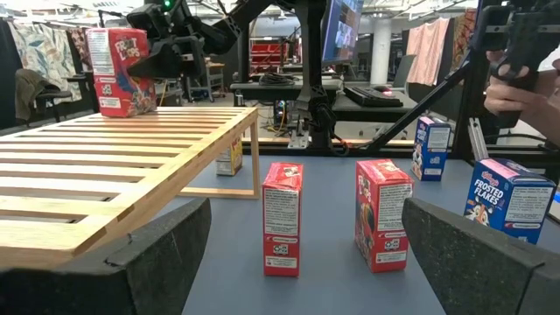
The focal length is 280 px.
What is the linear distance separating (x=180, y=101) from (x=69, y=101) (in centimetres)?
173.0

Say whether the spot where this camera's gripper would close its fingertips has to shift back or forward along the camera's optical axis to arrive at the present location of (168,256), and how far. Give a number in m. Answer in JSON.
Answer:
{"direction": "back", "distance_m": 0.035}

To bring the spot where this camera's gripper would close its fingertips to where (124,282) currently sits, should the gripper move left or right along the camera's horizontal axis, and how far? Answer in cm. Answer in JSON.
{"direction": "left", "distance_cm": 4.3}

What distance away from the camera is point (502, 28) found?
14.23 inches

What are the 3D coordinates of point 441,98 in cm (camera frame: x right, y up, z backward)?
(40.4, 15.7, -71.5)

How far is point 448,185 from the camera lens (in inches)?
22.58

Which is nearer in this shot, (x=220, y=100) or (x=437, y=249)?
(x=437, y=249)

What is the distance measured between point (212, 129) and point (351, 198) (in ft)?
0.99

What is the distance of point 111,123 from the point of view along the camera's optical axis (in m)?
0.37

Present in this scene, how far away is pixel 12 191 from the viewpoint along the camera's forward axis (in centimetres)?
18.2

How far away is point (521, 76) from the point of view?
1.133 feet

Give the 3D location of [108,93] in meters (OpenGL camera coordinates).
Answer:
(-0.246, 0.095, -0.398)

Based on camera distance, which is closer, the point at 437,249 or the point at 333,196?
the point at 437,249

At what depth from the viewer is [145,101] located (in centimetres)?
44.3

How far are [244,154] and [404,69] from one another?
3511mm

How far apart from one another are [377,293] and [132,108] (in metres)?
0.41

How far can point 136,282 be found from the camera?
0.06 metres

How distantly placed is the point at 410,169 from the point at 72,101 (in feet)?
18.29

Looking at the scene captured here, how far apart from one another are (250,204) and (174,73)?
9.95 inches

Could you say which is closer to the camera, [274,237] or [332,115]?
[274,237]

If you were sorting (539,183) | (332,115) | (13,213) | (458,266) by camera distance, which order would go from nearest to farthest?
(458,266) < (13,213) < (539,183) < (332,115)

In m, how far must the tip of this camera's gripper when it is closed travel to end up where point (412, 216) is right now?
0.04

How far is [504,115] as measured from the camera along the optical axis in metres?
0.37

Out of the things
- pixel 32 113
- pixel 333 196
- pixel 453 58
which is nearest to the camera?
pixel 333 196

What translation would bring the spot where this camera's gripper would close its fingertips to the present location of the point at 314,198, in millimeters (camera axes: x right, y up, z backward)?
(50, -52, -422)

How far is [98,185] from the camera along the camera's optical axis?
18.6 centimetres

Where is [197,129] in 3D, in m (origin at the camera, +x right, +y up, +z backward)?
(-0.103, 0.037, -0.342)
